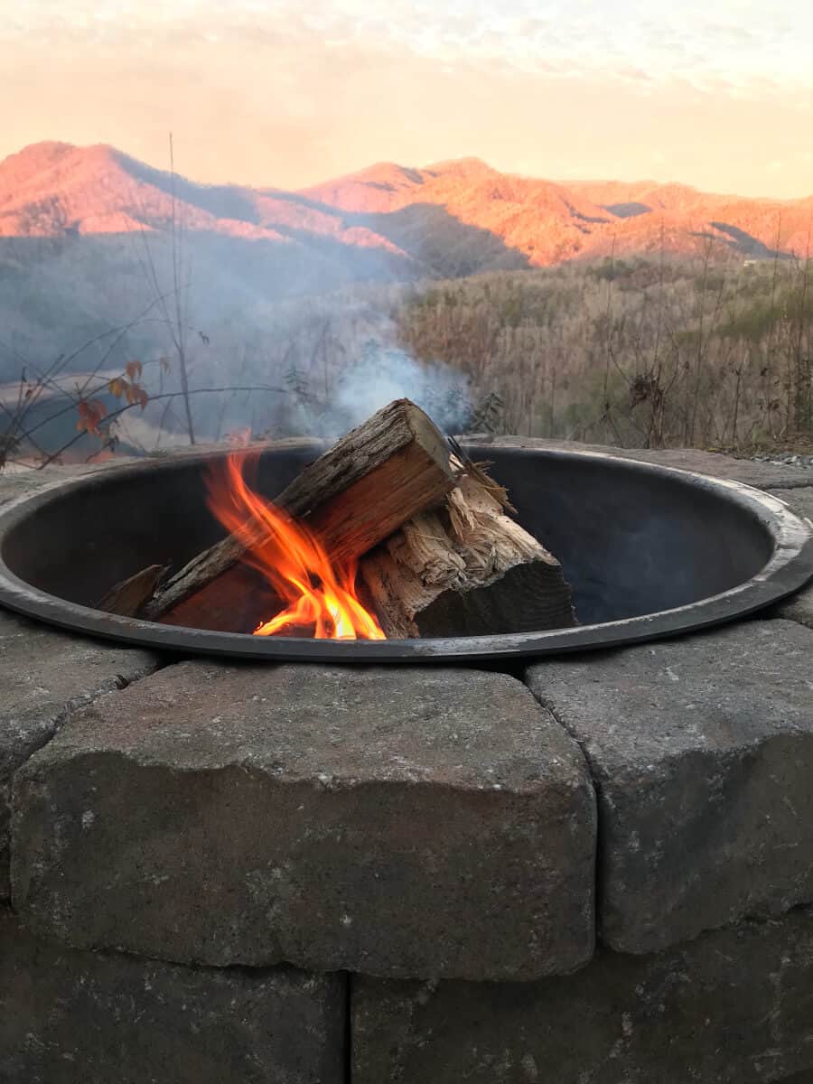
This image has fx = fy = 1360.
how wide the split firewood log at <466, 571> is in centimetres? Edge to edge, the split firewood log at <466, 571> spans 14.9 centimeters.
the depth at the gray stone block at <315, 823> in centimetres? In this image, the depth of the gray stone block at <315, 823> is roughly 69.6 centimeters.
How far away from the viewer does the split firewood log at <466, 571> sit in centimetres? Relative to the camera, the split firewood log at <466, 571> sits at a depth of 97.7 centimeters.
